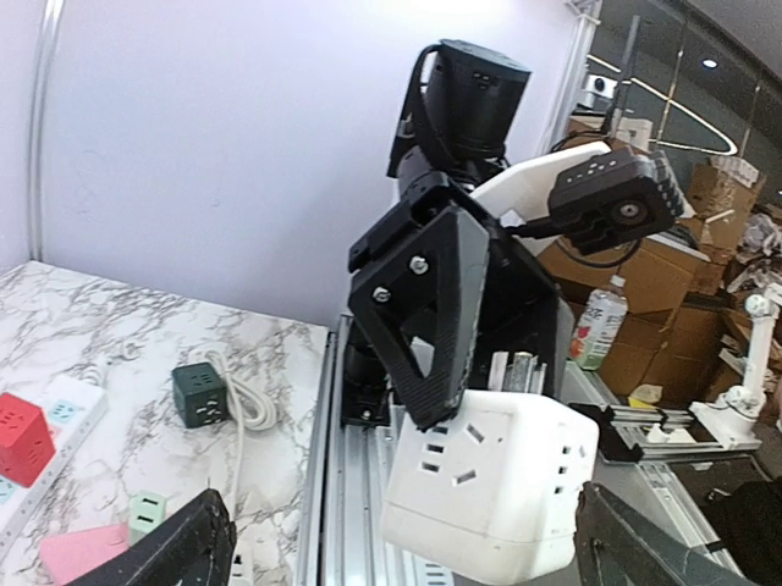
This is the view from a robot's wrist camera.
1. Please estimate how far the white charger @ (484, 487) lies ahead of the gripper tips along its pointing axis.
0.5 inches
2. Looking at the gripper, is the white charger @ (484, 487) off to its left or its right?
right
